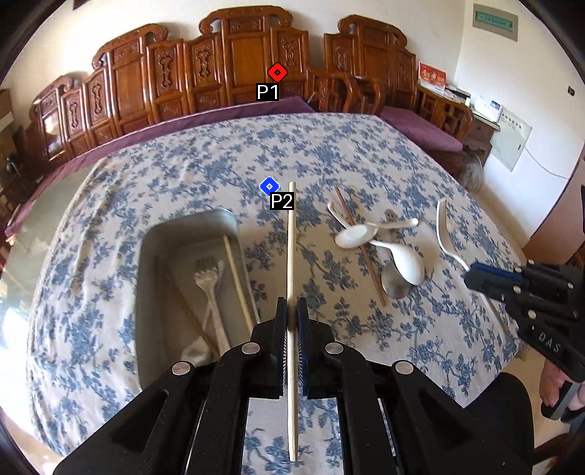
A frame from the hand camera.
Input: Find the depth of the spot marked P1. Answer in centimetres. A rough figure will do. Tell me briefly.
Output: Its depth is about 98 centimeters.
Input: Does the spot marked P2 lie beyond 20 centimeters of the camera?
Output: Yes.
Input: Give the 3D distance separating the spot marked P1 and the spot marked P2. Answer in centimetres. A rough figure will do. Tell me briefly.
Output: About 108 centimeters.
